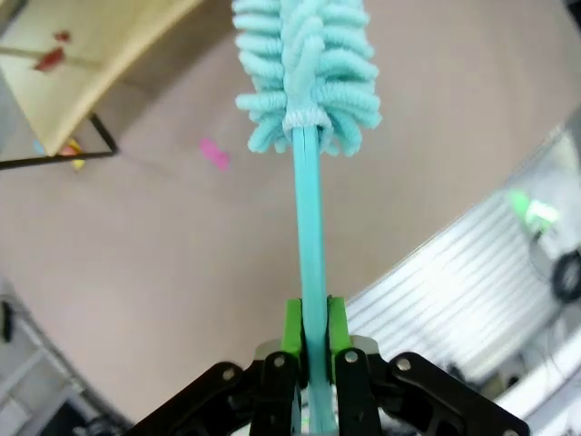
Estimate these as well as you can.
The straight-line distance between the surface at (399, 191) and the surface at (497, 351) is 56.2 centimetres.
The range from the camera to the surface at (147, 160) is 44.4 centimetres.
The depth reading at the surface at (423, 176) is 45.1 centimetres.
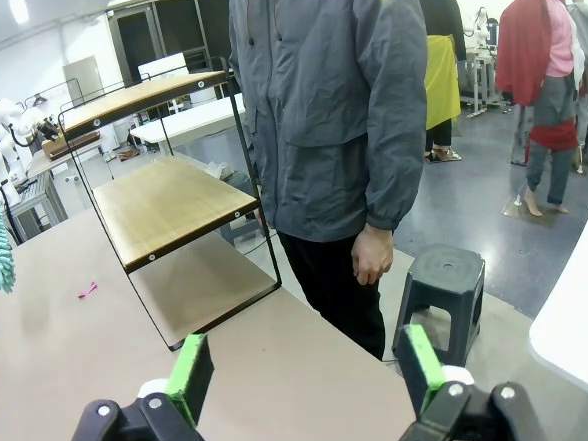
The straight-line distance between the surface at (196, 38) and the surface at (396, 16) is 723.0 centimetres.
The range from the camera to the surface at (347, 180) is 64.8 centimetres.
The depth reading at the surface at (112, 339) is 53.0 centimetres.
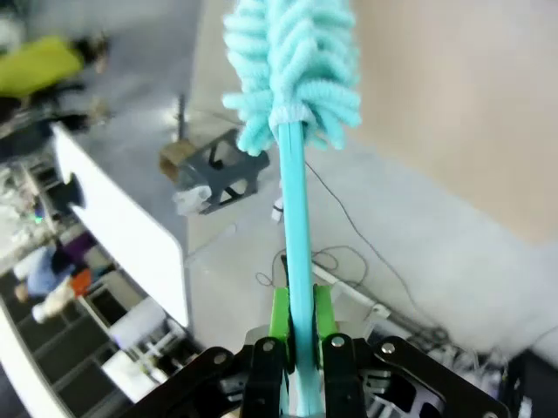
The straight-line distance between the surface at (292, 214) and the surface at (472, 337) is 186.5 centimetres.
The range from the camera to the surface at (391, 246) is 156.3 centimetres.
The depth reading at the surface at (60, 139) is 139.8 centimetres.
